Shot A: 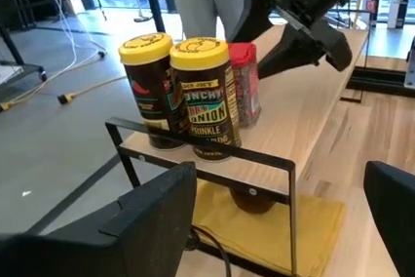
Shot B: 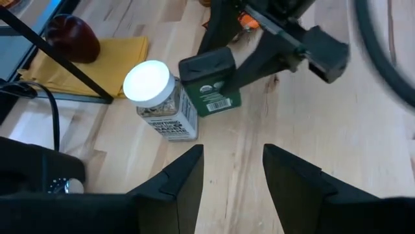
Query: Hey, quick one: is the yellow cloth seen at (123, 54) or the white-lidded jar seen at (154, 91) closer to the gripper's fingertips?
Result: the white-lidded jar
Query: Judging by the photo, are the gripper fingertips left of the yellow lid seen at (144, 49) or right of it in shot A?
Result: right
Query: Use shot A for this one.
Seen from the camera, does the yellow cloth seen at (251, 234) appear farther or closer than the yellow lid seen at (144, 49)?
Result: farther
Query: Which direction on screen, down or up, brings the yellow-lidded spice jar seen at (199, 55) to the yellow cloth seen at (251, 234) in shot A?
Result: down
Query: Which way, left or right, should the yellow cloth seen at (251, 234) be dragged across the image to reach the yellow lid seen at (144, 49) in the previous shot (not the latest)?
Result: left
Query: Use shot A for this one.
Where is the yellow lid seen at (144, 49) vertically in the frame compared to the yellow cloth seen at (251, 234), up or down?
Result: up
